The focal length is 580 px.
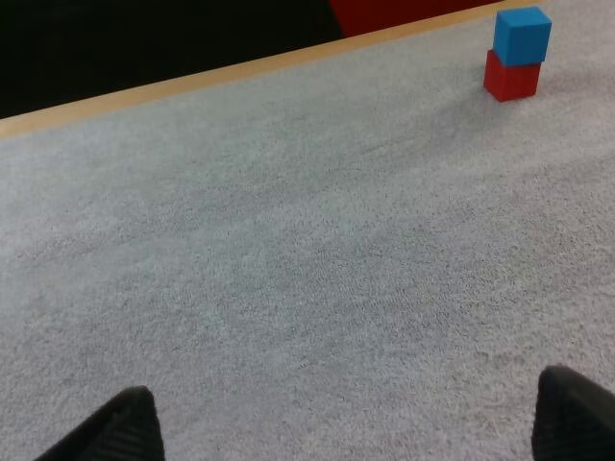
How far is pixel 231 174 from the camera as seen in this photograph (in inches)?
21.33

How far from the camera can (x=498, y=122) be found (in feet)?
1.856

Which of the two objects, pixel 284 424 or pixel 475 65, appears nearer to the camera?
pixel 284 424

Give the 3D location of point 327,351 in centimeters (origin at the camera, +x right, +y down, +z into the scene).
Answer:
(0.5, 7.3, 38.6)

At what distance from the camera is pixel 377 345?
38.6 centimetres

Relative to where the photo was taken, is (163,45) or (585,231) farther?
(163,45)

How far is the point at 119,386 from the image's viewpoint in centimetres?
38.0

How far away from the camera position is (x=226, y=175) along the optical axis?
0.541 meters

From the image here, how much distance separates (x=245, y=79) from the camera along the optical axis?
675mm

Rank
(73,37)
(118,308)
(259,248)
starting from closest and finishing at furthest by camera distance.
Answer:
(118,308) → (259,248) → (73,37)

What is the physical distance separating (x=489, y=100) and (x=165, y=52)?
1.906ft

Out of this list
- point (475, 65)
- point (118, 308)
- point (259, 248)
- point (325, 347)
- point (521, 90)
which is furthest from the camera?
point (475, 65)

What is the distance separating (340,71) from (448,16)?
187 mm

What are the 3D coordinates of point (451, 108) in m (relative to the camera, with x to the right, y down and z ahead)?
(0.132, -0.134, 0.592)

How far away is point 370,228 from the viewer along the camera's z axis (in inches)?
18.54

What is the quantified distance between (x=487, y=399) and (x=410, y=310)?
80 millimetres

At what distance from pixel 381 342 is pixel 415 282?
59 mm

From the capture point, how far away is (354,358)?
0.380 metres

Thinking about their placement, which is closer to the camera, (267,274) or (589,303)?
(589,303)

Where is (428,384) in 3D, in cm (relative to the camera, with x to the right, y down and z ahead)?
(6.7, 8.8, 36.2)

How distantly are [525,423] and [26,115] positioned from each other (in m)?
0.600

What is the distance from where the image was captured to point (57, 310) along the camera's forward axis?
1.420 feet

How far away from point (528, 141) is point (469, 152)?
0.055 m
